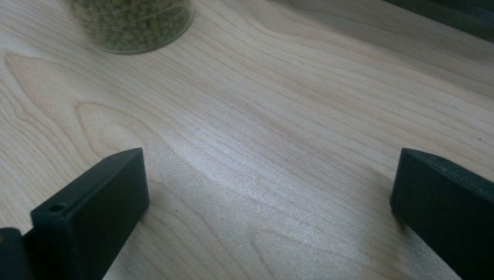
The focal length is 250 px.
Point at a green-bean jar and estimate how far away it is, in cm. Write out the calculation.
Pixel: (132, 23)
Opposite edges: (82, 27), (188, 27)
Size in the image = 188 − 82 = 106 px
Actual size ≈ 4.5 cm
Depth = focal length × actual size ÷ size in the image = 250 × 4.5 ÷ 106 = 10.6 cm
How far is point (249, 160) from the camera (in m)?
0.09
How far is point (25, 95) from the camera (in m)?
0.11
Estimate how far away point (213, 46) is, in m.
0.12
